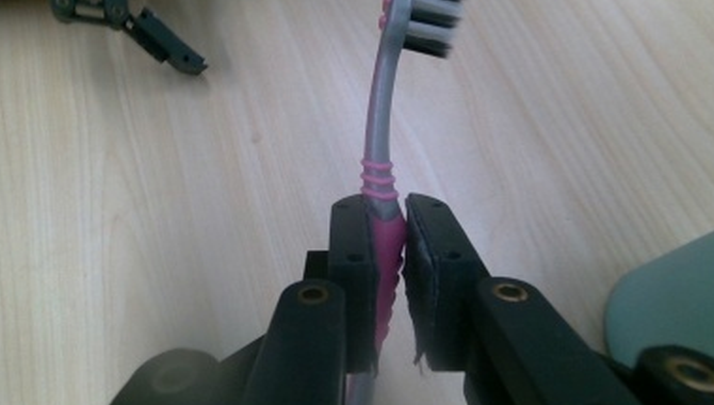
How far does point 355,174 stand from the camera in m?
0.211

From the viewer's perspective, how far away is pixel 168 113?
0.754 ft

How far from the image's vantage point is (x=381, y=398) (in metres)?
0.176

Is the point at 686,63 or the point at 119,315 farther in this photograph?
the point at 686,63

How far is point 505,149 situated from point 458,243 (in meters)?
0.145

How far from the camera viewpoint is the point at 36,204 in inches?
8.49

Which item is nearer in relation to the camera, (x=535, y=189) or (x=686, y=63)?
(x=535, y=189)

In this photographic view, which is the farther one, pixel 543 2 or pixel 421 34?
pixel 543 2

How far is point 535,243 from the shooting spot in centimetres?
19.4

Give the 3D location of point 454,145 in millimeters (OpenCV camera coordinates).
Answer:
(51, -29, 213)

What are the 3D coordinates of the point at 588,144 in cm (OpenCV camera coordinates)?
(11.8, -3.0, 21.0)

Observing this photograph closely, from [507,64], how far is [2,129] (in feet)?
0.960

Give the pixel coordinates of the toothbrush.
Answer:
(387, 140)

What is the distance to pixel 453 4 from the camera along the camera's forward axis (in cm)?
9.0

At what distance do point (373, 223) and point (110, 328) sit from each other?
0.538ft

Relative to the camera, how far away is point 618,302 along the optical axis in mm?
172

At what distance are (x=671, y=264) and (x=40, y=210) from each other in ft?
0.946

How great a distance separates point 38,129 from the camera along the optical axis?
0.761 feet
